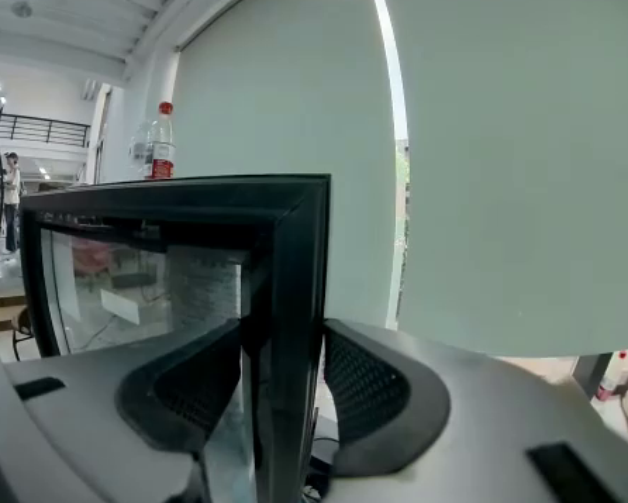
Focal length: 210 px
Measured from the camera, the closer of the point at 96,164 and the fridge door seen at 286,275 is the fridge door seen at 286,275.
Ranking the point at 400,190 and the point at 241,116 by depth, the farther comes out as the point at 241,116.
From the lens, the point at 385,259 is about 72.0 centimetres away.
The scene depth at the point at 404,199 is 65.8 centimetres.
The point at 468,120 appears at a camera distance of 51.7 centimetres.
